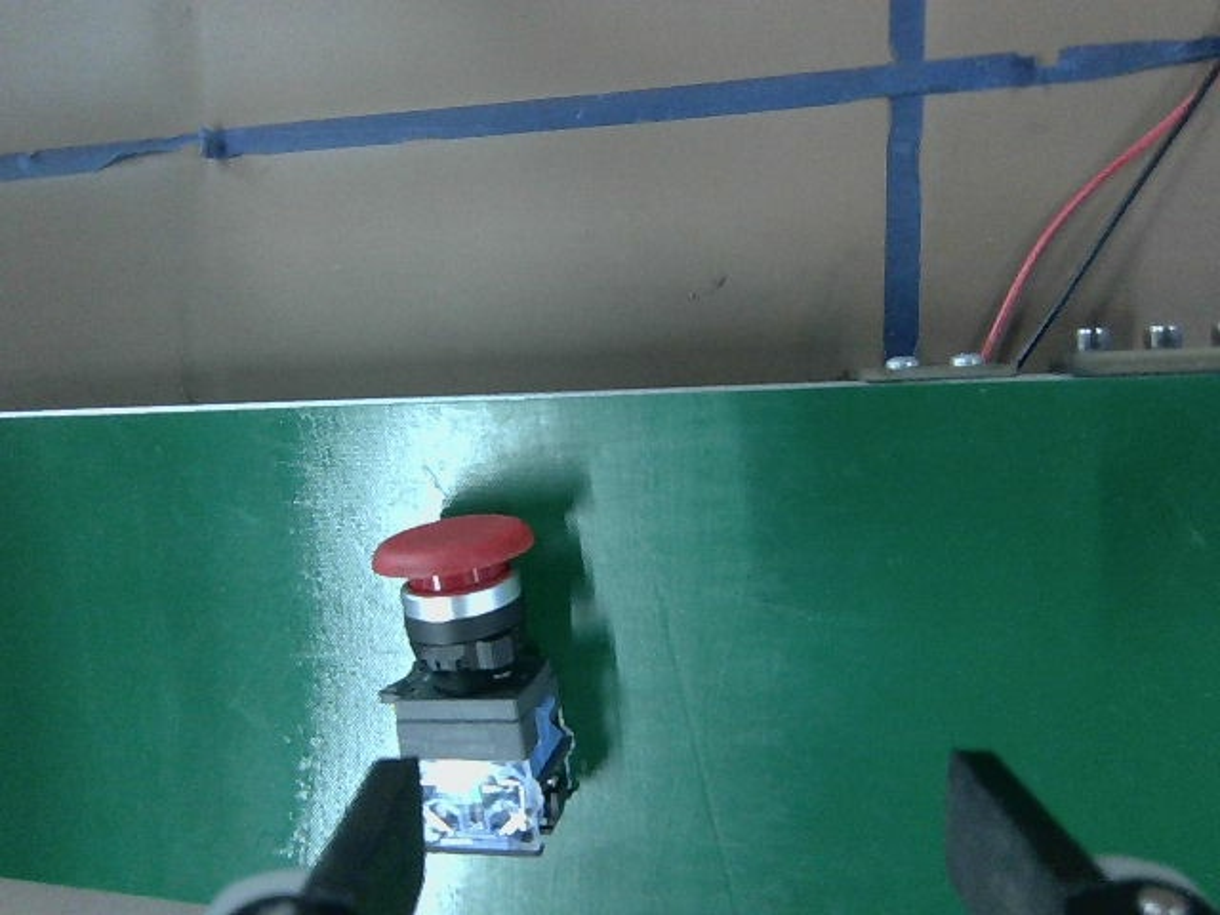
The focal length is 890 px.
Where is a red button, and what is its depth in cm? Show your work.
Pixel: (450, 553)
Edge pixels: (374, 569), (532, 541)
Size in the image = √((532 - 374)² + (569 - 541)²) = 160 px
Physical size ≈ 3.9 cm
Depth = focal length · physical size / size in the image = 890 · 3.9 / 160 = 21.7 cm
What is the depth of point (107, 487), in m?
0.262
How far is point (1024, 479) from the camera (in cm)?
20.2
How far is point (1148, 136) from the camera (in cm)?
24.8
